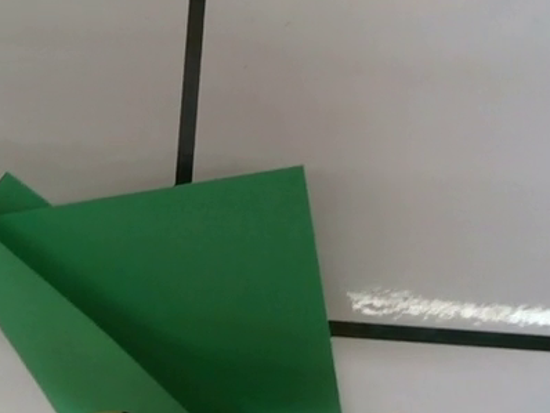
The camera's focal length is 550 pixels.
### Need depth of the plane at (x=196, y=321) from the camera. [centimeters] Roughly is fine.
11

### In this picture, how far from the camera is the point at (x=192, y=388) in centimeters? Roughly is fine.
11

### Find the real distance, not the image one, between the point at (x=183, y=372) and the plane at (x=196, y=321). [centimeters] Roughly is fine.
1

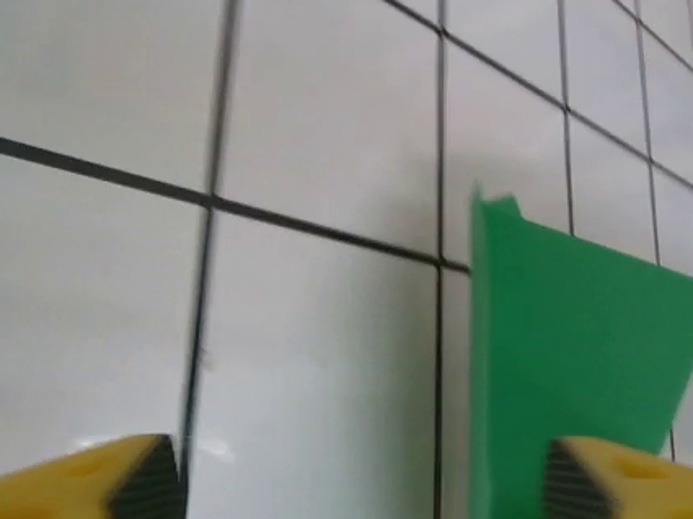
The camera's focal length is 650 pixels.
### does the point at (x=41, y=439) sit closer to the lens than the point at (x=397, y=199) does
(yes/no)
Yes

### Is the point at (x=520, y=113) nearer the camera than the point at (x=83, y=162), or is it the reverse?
point at (x=83, y=162)

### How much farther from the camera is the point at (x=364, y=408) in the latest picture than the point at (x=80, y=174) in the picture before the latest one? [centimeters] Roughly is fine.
9

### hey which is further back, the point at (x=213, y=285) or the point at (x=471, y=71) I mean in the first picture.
point at (x=471, y=71)

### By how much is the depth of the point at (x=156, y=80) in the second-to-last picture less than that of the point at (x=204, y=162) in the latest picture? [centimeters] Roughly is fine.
6

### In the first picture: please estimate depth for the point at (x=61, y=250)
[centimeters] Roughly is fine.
11

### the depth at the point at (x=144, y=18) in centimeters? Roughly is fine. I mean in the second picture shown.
18

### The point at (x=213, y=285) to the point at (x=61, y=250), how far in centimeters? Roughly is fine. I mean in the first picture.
3

